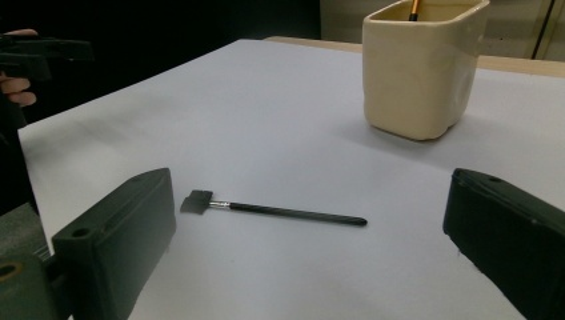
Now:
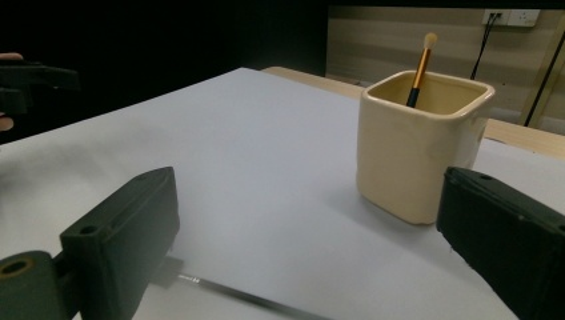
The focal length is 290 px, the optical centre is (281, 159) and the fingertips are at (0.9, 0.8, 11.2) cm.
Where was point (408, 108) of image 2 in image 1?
[409, 22]
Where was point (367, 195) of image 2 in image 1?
[375, 123]
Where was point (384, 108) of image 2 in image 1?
[386, 27]
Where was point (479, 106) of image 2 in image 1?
[474, 12]
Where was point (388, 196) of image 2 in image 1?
[395, 118]
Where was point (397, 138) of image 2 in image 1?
[401, 53]
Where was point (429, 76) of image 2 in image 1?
[426, 2]
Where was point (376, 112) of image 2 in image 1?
[379, 33]
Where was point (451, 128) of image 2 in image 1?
[450, 32]
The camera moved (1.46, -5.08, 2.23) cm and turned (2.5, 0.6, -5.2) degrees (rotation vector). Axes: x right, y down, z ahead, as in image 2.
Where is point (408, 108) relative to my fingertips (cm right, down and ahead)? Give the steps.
In image 1: (409, 22)
Lens distortion: small
Without the rotation = (409, 22) rotated by (-2.5, -0.6, 5.2) degrees = (414, 49)
Disparity in y = 49 - 108 = -59 px
Pixels from centre = 49 - 159 = -110 px
Depth = (focal length × move down - pixels from centre × move ahead) / disparity = (290 × (-5.08) - (-110) × 2.23) / (-59) = (-1473.2 - (-245.3)) / (-59) = -1227.9 / (-59) = 20.8 cm
Right of the camera = (x - centre x) × depth / focal length = (408 - 281) × 20.8 / 290 = 9.1 cm
Down from the camera = (y - centre y) × depth / focal length = (108 - 159) × 20.8 / 290 = -3.7 cm
From the fingertips = (right, down, depth) - fingertips = (9.1, -3.7, 20.8) - (0.9, 0.8, 11.2) = (8.2, -4.5, 9.6) cm
Between the fingers? no
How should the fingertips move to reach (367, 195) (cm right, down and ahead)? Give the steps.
In image 1: (375, 123)
Lens distortion: small
Without the rotation = (375, 123) rotated by (-2.5, -0.6, 5.2) degrees = (374, 144)
Disparity in y = 144 - 195 = -51 px
Pixels from centre = 144 - 159 = -15 px
Depth = (focal length × move down - pixels from centre × move ahead) / disparity = (290 × (-5.08) - (-15) × 2.23) / (-51) = (-1473.2 - (-33.45)) / (-51) = -1439.75 / (-51) = 28.2 cm
Right of the camera = (x - centre x) × depth / focal length = (367 - 281) × 28.2 / 290 = 8.4 cm
Down from the camera = (y - centre y) × depth / focal length = (195 - 159) × 28.2 / 290 = 3.5 cm
From the fingertips = (right, down, depth) - fingertips = (8.4, 3.5, 28.2) - (0.9, 0.8, 11.2) = (7.5, 2.7, 17.0) cm
Between the fingers? no
